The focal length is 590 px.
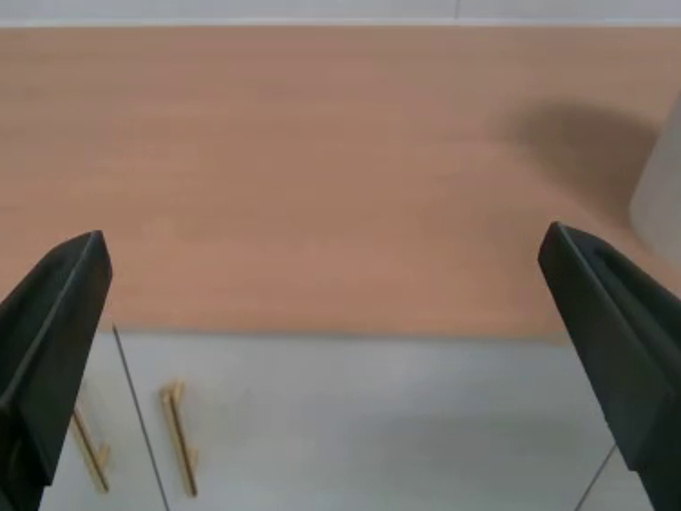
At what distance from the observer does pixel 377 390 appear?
1.428 feet

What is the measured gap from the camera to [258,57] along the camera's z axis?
0.735m

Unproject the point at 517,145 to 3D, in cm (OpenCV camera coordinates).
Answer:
(16.1, -10.2, 56.6)

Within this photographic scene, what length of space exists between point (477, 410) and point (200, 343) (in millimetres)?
220

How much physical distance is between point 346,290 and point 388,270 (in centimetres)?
3.7

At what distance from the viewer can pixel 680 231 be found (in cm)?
42.1

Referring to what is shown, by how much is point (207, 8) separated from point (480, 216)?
56.3 cm

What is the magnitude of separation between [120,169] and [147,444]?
24.1cm

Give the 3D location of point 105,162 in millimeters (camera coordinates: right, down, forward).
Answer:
(-215, -85, 517)

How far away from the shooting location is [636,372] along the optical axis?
9.7cm

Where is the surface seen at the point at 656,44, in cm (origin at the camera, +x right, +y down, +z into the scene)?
(41.3, -27.8, 81.9)

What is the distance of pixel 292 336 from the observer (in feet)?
1.222

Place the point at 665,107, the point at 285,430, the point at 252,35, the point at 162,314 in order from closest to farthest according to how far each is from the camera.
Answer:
the point at 162,314 → the point at 285,430 → the point at 665,107 → the point at 252,35

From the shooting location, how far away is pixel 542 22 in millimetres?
870

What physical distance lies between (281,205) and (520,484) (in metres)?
0.337

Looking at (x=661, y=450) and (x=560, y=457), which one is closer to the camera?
(x=661, y=450)

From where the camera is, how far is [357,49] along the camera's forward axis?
76.1 cm

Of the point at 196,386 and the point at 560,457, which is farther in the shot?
the point at 560,457

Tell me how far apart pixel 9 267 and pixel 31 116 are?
0.255m

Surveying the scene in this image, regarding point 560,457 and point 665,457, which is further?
point 560,457

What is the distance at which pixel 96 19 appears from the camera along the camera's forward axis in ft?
2.705

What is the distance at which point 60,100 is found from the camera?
61.9cm

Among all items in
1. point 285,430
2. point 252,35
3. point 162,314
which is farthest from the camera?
point 252,35
